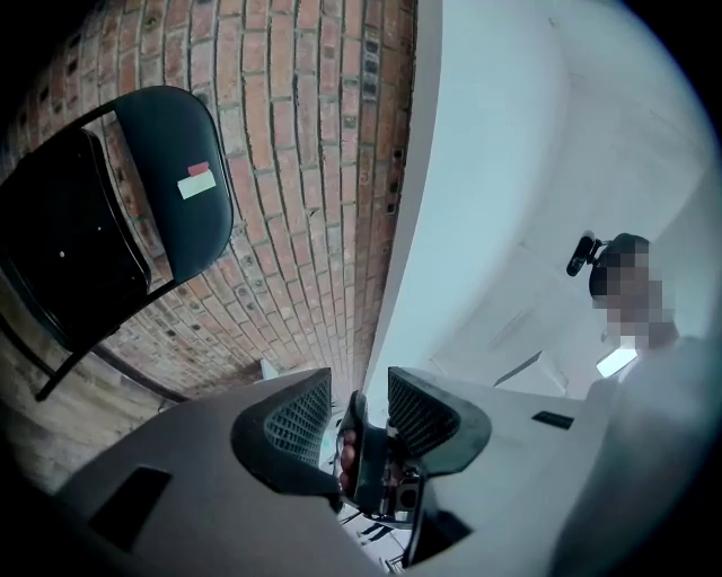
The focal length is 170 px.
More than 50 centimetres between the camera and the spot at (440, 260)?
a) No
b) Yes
b
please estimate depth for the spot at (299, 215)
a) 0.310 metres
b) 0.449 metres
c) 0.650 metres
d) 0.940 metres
b
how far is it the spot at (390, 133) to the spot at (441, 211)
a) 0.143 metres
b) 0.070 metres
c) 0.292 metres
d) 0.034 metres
c
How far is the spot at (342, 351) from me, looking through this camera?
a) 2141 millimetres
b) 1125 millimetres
b
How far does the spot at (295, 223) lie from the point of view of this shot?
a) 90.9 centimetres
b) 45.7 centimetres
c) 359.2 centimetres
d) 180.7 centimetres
b
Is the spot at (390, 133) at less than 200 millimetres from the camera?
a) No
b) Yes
a
